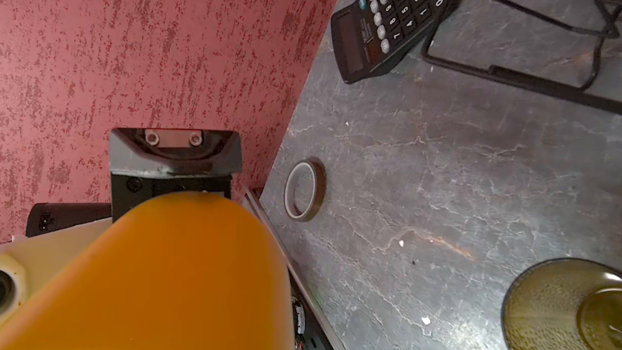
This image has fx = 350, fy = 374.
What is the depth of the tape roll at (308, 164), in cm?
53.6
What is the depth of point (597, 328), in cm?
23.9
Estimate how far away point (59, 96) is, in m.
0.550
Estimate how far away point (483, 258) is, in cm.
31.2
